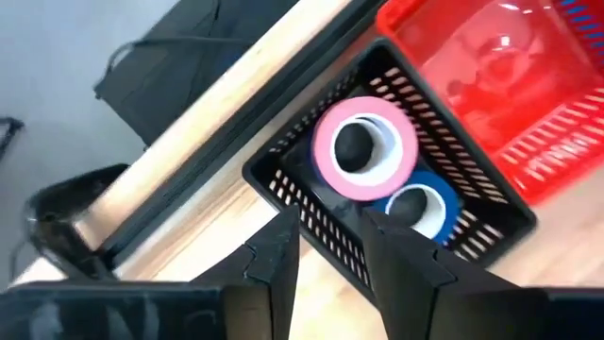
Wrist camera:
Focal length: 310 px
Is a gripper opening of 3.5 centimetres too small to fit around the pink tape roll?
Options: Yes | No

Yes

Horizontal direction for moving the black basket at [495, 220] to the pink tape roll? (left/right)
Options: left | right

left

